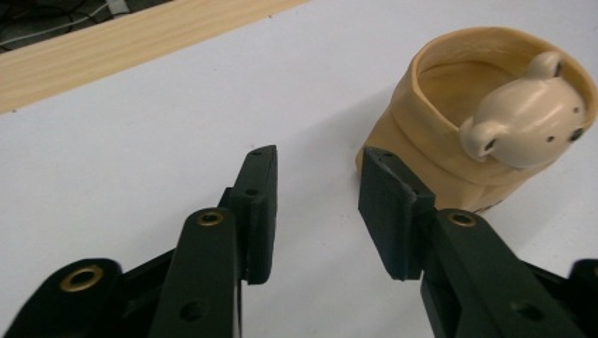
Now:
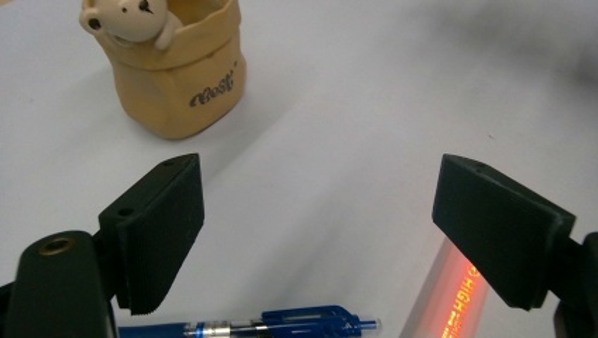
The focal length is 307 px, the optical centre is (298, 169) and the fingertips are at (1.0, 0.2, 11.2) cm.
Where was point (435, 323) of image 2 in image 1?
out of view
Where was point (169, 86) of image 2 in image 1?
[474, 197]
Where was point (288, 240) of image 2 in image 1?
out of view
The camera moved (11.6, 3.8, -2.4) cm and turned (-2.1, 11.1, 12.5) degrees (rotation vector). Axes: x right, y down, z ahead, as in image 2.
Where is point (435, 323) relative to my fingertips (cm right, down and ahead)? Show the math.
Match in image 1: out of view, so can't triangulate
Depth: about 16.4 cm
Right of the camera = (x - centre x) * depth / focal length = (435 - 298) * 16.4 / 307 = 7.3 cm
Down from the camera = (y - centre y) * depth / focal length = (323 - 169) * 16.4 / 307 = 8.2 cm
From the fingertips = (right, down, depth) - fingertips = (7.3, 8.2, 16.4) - (1.0, 0.2, 11.2) = (6.3, 8.0, 5.2) cm
Between the fingers? no
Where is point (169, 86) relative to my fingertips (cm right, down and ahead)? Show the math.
Match in image 1: (474, 197)
Lens distortion: small
Corrected for the turn = (474, 197) rotated by (2.1, -11.1, -12.5) degrees = (403, 155)
Shift in x = 403 - 169 = 234 px
Pixels from centre = 403 - 298 = 105 px
Depth = (focal length * move right - pixels from centre * move ahead) / shift = (307 * 11.6 - 105 * (-2.4)) / 234 = (3561.2 - (-252)) / 234 = 3813.2 / 234 = 16.3 cm
Right of the camera = (x - centre x) * depth / focal length = (169 - 298) * 16.3 / 307 = -6.8 cm
Down from the camera = (y - centre y) * depth / focal length = (86 - 169) * 16.3 / 307 = -4.4 cm
From the fingertips = (right, down, depth) - fingertips = (-6.8, -4.4, 16.3) - (1.0, 0.2, 11.2) = (-7.8, -4.6, 5.1) cm
Between the fingers? no
